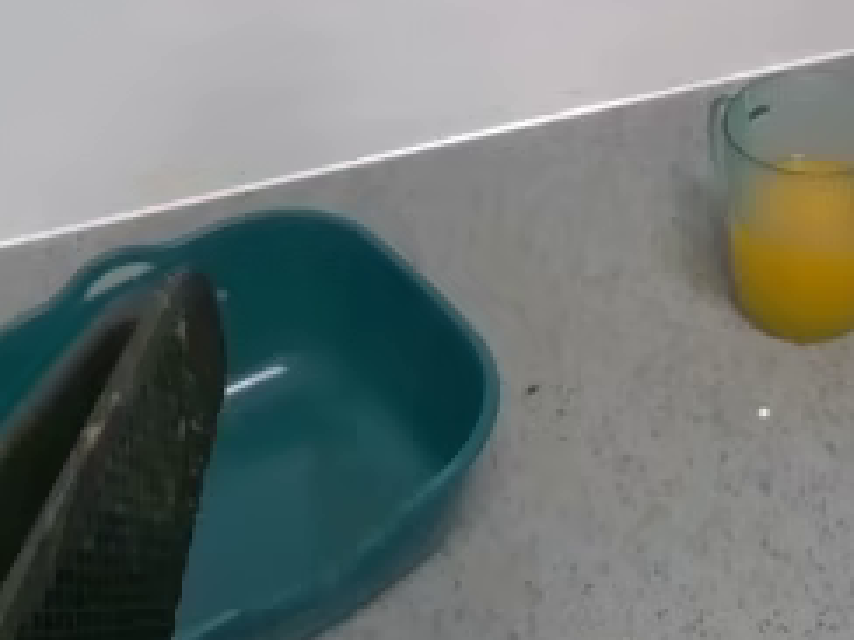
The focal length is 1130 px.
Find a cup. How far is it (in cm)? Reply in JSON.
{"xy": [810, 204], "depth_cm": 49.4}
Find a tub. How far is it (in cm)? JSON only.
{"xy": [330, 431], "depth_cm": 54.6}
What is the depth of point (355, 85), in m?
0.672
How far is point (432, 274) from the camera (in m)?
0.623
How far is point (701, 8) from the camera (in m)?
0.692
